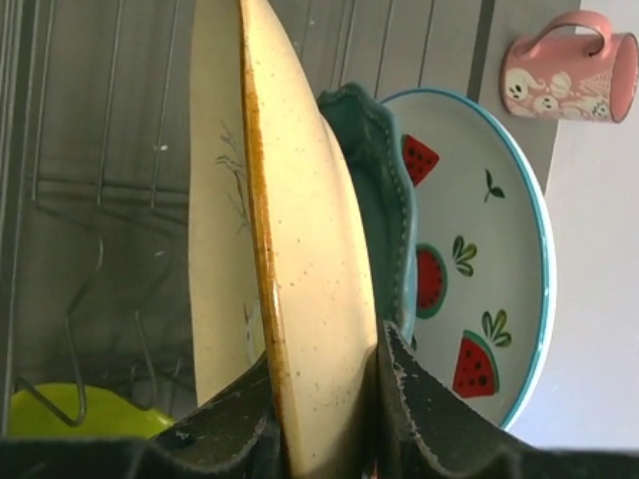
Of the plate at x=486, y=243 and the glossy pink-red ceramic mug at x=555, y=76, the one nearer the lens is the plate.
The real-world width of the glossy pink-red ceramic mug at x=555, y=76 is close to 0.136 metres.
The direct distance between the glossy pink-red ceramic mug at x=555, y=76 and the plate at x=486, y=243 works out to 0.363 metres.
